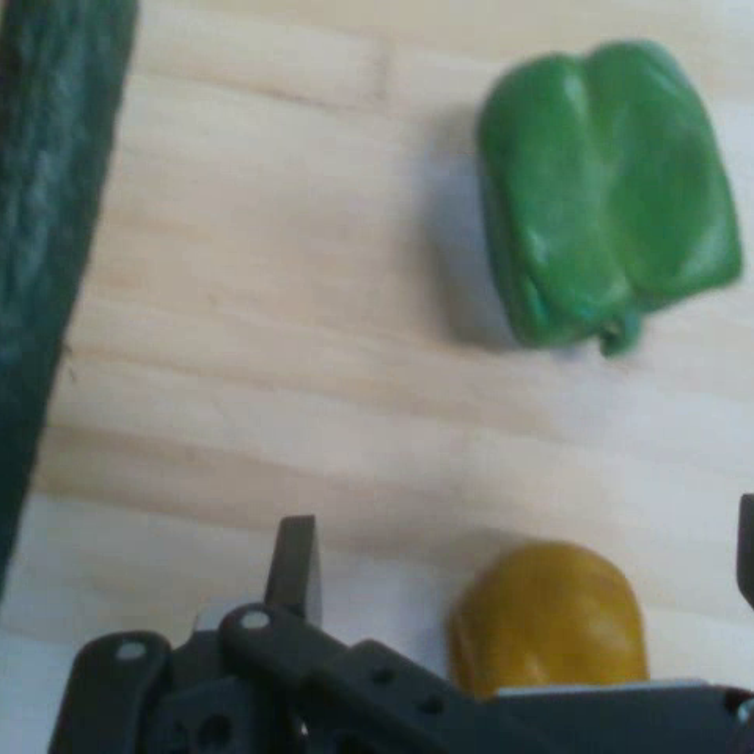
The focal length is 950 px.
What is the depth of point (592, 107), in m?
0.25
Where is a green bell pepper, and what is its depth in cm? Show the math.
Position in the image: (608, 200)
Endpoints: (577, 57), (634, 343)
Span in pixels = √((634 − 577)² + (343 − 57)²) = 292 px
Actual span ≈ 8.2 cm
Depth = focal length × actual span ÷ span in pixels = 950 × 8.2 ÷ 292 = 26.7 cm
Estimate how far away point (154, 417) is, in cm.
31.3
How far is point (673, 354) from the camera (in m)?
0.31
